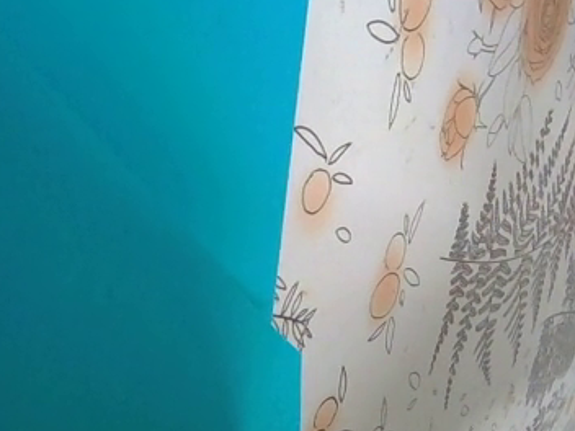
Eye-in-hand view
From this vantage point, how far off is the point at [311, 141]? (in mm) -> I'd say 107 mm.
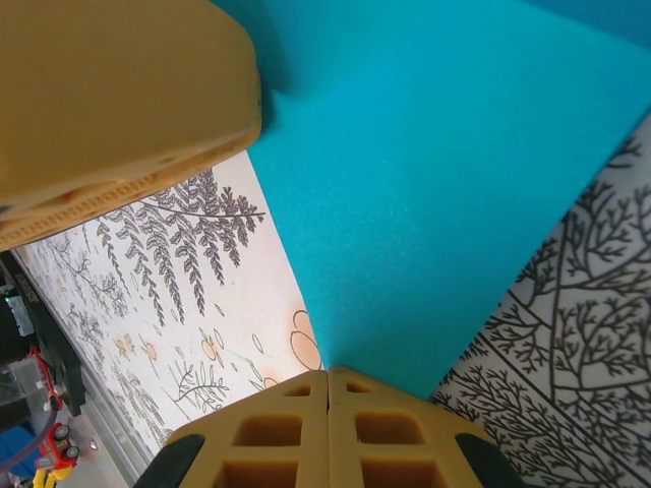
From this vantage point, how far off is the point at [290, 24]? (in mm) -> I'd say 70 mm.
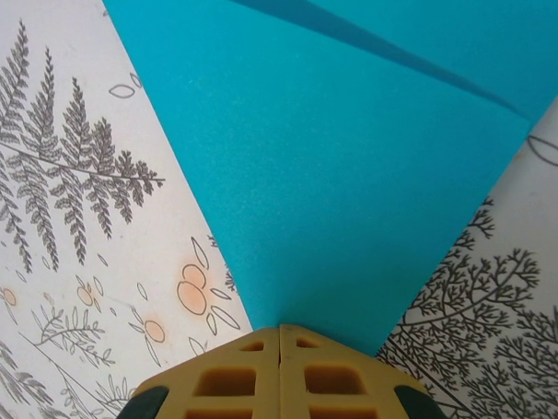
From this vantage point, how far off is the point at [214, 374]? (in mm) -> I'd say 71 mm.
